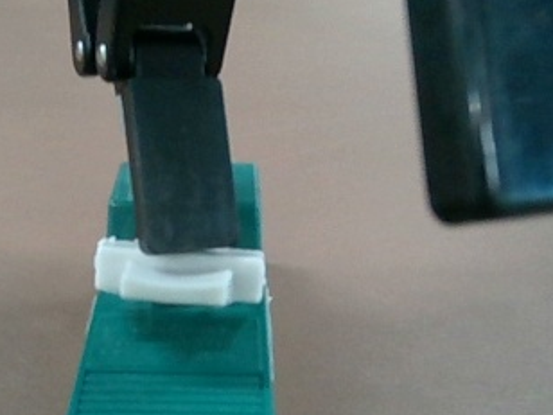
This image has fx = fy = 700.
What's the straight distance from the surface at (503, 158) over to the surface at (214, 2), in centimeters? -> I'd say 8.9 centimeters.
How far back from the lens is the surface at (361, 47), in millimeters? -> About 502 millimeters from the camera.
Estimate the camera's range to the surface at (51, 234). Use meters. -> Looks like 0.257 meters.
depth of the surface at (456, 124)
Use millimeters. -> I'd say 96 millimeters.
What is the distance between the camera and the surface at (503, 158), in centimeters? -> It's 9.4 centimeters away.
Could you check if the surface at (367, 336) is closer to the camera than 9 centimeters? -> no
